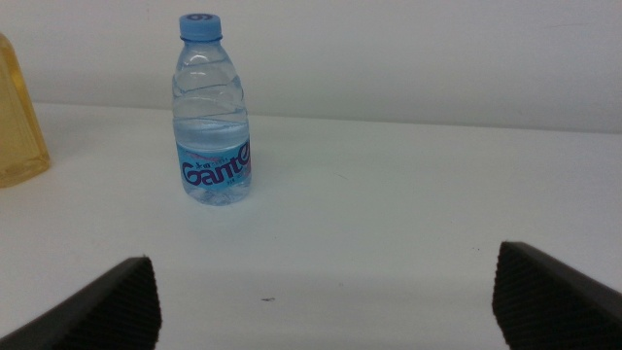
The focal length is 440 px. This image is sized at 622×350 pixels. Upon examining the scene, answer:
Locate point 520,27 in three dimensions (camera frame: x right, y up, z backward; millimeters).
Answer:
(284, 196, -579)

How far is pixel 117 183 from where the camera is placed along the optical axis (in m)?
0.437

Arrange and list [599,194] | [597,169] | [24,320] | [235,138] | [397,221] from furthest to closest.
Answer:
1. [597,169]
2. [599,194]
3. [397,221]
4. [235,138]
5. [24,320]

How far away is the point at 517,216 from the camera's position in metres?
0.425

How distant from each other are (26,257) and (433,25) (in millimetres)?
523

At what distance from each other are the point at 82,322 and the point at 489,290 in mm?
318

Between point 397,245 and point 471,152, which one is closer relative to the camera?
point 397,245

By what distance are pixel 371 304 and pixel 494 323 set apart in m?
0.086

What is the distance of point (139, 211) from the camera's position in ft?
1.315

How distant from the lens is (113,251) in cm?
35.5

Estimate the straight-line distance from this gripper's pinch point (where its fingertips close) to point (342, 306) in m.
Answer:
0.210

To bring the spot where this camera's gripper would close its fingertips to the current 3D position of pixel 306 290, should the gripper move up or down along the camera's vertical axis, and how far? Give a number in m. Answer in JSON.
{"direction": "down", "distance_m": 0.053}

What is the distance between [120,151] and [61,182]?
74mm

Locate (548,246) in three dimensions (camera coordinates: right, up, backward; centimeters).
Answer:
(21.5, -6.1, -38.8)

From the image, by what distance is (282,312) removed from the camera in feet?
1.022

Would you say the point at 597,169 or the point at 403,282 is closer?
the point at 403,282

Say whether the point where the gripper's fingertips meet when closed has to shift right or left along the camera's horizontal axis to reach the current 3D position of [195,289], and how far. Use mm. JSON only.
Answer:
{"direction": "left", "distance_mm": 87}

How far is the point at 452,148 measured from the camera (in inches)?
21.30

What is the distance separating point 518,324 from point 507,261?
0.051 ft

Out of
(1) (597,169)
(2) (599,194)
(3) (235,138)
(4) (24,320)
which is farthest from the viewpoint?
(1) (597,169)

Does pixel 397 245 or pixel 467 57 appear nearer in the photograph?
pixel 397 245

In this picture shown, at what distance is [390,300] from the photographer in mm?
325

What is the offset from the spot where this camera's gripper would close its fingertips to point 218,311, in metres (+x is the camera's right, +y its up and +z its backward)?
(-0.068, -0.063, -0.191)

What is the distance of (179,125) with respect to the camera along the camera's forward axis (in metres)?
0.376

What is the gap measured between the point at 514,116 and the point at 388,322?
0.464 metres

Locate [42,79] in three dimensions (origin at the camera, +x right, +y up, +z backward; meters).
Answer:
(-0.370, 0.138, -0.623)

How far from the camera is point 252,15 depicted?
57.5cm
